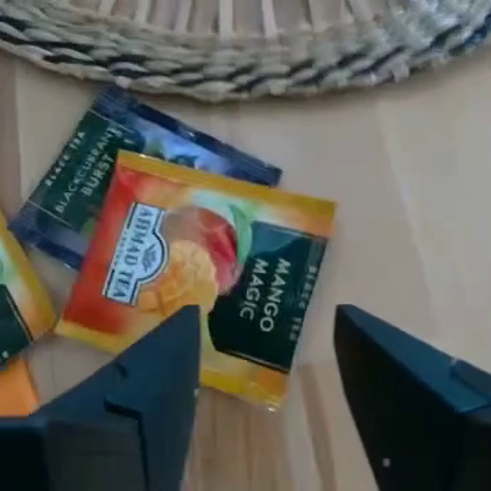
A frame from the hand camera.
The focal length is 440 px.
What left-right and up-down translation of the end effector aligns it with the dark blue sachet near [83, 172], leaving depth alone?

Left: 2.6 inches / up: 1.0 inches.

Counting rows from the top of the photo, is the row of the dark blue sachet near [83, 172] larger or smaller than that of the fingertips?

Smaller.

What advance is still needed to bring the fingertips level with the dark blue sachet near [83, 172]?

2.5 inches.

